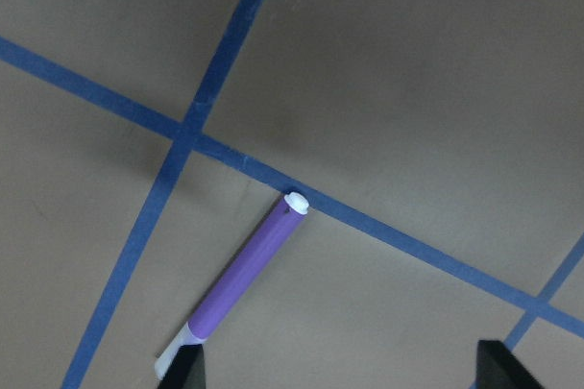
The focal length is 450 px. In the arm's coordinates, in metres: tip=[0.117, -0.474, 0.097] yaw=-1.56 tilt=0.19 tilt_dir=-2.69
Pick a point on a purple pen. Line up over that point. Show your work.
Purple pen: pixel (288, 211)
Spot straight below the gripper: (311, 245)
Offset right in the picture ≈ -0.013 m
Offset up in the picture ≈ 0.025 m
Picture right, in the arm's axes = (cos(yaw), sin(yaw)) = (cos(-1.56), sin(-1.56)) = (0.011, -1.000)
Picture up, in the arm's axes = (-sin(yaw), cos(yaw)) = (1.000, 0.011)
Move = offset right * picture right + offset up * picture up = -0.013 * (0.011, -1.000) + 0.025 * (1.000, 0.011) = (0.025, 0.013) m
Goal = tip + move = (0.117, -0.474) + (0.025, 0.013) = (0.142, -0.461) m
Length of the move = sqrt(0.025^2 + 0.013^2) = 0.028 m
Already lined up (within 0.02 m)? 0.028 >= 0.02, so no
